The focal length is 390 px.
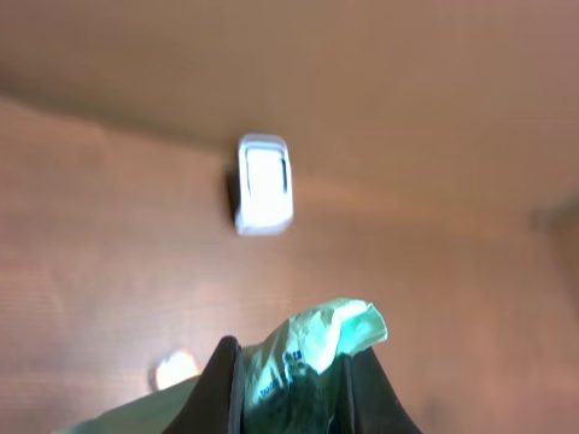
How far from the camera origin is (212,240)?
0.623 metres

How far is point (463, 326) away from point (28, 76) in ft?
2.855

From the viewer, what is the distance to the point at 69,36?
0.492 m

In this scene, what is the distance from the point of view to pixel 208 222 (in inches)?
24.86

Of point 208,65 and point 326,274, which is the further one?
point 326,274

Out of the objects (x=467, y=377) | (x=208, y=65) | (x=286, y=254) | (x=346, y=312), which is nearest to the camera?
(x=346, y=312)

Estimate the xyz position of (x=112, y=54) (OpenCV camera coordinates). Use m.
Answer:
(-0.239, -0.219, 0.521)

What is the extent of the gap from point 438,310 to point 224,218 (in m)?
0.454

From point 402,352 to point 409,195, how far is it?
1.133 ft

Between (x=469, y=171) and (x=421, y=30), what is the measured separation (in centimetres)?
40.1

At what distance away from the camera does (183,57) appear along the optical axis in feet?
1.731

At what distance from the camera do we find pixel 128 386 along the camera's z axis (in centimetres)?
48.7

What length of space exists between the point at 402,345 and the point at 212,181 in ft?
1.447

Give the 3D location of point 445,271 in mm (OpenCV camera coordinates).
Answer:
(326, 115, 826)

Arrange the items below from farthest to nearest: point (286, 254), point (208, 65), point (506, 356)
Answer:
1. point (506, 356)
2. point (286, 254)
3. point (208, 65)

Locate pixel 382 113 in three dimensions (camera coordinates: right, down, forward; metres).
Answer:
(0.153, -0.169, 0.646)

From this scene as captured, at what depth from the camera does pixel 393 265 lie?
0.769 metres

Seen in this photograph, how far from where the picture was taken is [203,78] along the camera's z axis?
565 millimetres

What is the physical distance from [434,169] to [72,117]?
0.667m

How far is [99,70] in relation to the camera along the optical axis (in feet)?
1.785

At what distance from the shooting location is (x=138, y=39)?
500 mm

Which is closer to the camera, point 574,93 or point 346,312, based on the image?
point 346,312

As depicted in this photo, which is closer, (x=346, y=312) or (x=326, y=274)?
(x=346, y=312)
